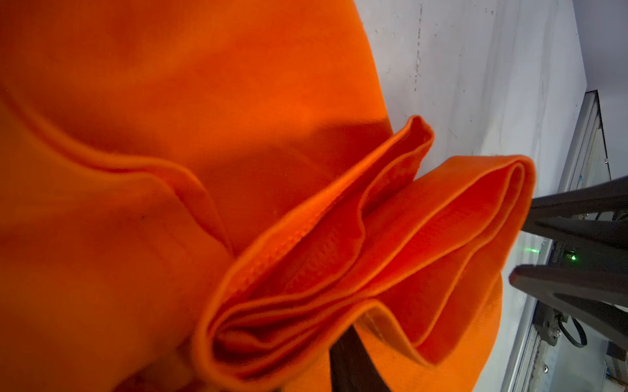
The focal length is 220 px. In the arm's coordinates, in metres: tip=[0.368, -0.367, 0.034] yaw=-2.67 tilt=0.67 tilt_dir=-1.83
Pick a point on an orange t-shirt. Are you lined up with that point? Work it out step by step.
Orange t-shirt: pixel (170, 102)
Where the gripper would land, going straight down: (297, 304)
Error right in the picture ≈ -0.051 m
Error up in the picture ≈ 0.076 m
Picture right, in the arm's axes = (cos(yaw), sin(yaw)) = (cos(-2.67), sin(-2.67)) = (-0.891, -0.454)
Picture up, in the arm's axes = (-sin(yaw), cos(yaw)) = (0.454, -0.891)
Move = error right × picture right + error up × picture up = -0.051 × (-0.891, -0.454) + 0.076 × (0.454, -0.891) = (0.080, -0.045) m
Goal = tip + move = (0.368, -0.367) + (0.080, -0.045) = (0.448, -0.412) m
Length of the move = √(0.080² + (-0.045)²) = 0.092 m
Lined up (within 0.02 m)? 0.092 ≥ 0.02, so no
